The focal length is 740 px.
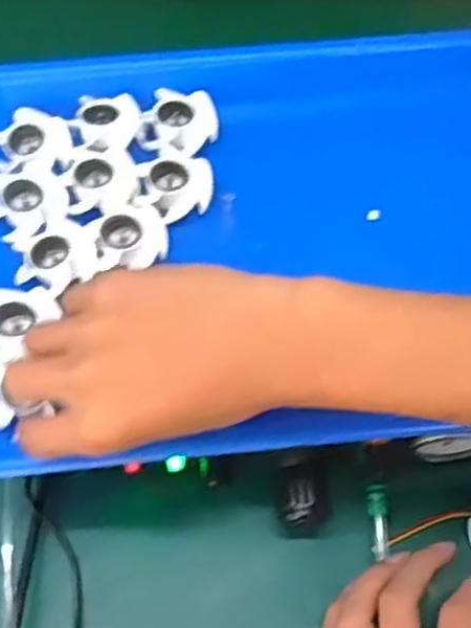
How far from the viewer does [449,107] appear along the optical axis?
0.44 metres

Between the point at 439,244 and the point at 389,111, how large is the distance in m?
0.09

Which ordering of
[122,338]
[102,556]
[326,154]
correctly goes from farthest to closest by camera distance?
[326,154], [102,556], [122,338]

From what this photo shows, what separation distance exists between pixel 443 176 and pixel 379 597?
0.764 ft

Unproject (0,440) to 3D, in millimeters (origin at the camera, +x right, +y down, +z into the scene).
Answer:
(-112, 60, 357)

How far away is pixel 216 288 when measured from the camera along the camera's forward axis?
0.29m

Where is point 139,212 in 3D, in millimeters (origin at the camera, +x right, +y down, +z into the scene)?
(-51, -54, 408)

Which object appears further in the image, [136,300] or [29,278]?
[29,278]

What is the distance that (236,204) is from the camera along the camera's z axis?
0.43 metres

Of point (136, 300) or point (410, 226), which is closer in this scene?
point (136, 300)

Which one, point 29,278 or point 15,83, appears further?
point 15,83

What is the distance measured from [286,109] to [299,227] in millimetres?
81

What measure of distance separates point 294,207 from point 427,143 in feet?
0.28

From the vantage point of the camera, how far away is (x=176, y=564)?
387mm

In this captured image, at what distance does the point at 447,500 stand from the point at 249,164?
8.90 inches

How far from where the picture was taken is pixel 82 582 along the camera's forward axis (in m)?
0.39

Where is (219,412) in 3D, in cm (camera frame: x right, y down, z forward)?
(-0.6, 3.9, 29.1)

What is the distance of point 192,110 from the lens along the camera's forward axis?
448 mm

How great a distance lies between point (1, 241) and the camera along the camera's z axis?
16.44 inches

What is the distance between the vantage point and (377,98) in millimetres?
450

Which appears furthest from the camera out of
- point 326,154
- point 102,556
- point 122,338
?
point 326,154

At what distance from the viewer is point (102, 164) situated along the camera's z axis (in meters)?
0.43

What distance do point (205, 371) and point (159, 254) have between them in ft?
0.44
